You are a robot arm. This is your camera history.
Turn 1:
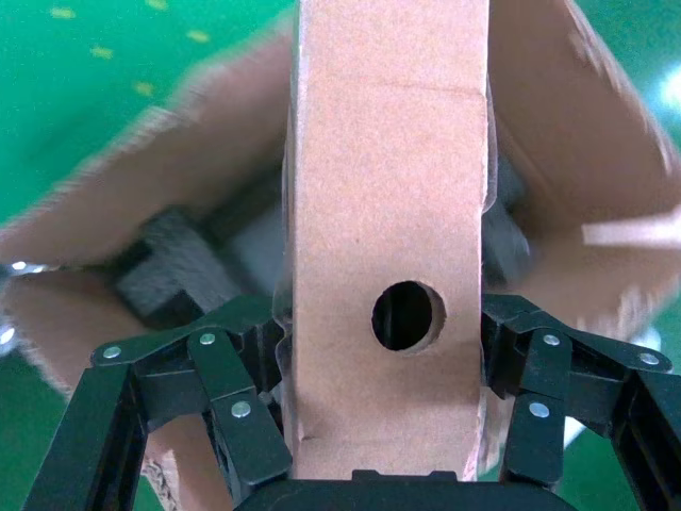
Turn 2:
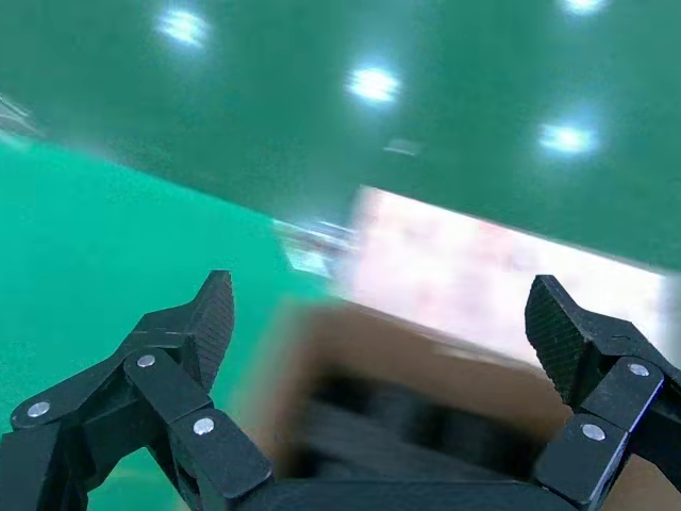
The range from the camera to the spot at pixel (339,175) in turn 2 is 0.619 meters.
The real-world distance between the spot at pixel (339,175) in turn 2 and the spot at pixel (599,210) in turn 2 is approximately 0.344 meters.
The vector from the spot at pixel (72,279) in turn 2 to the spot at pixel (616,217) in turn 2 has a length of 0.685 meters.
